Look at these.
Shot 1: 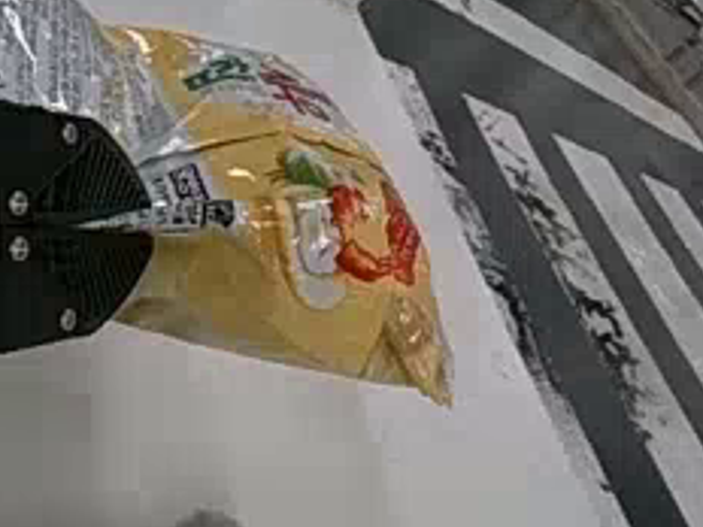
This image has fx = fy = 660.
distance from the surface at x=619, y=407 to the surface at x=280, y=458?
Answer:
About 83.2 in
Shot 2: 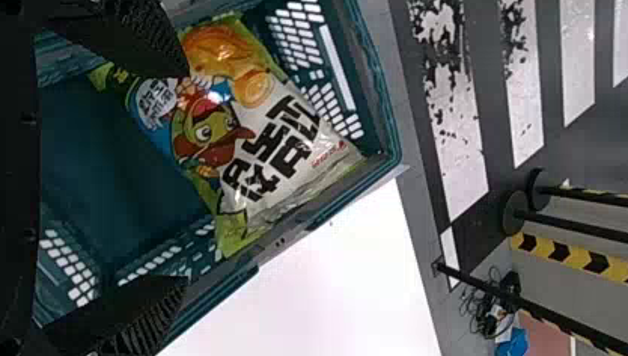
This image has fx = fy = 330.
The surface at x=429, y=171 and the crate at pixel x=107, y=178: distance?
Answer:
About 64.9 in
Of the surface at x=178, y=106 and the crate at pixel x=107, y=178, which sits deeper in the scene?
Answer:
The crate at pixel x=107, y=178
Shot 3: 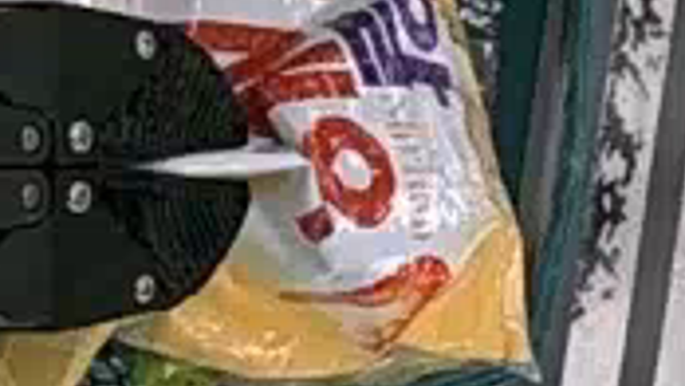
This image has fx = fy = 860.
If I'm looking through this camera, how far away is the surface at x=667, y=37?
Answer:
About 101.4 in
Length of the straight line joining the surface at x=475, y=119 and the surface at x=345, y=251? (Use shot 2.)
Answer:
About 67.4 in
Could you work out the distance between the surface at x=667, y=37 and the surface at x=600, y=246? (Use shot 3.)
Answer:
About 28.4 in
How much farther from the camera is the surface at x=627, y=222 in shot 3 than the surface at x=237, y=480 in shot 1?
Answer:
88.0 in
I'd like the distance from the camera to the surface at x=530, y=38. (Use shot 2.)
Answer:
About 82.5 in
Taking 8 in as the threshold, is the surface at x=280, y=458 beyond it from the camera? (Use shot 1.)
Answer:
Yes
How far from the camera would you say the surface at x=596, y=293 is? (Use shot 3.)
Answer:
About 97.1 in
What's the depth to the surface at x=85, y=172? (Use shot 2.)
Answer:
About 12.6 in
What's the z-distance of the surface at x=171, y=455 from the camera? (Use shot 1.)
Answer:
About 12.5 in
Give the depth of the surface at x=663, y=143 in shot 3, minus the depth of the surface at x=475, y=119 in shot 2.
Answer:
30.0 in
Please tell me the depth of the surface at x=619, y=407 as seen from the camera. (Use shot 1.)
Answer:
About 87.1 in
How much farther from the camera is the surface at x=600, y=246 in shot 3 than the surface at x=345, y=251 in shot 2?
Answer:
76.1 in
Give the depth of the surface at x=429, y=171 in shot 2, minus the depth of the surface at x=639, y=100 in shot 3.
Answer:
-29.4 in
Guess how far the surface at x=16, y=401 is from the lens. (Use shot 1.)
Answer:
About 11.3 in
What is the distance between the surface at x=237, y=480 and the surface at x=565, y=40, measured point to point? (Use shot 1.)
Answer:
About 206.6 in
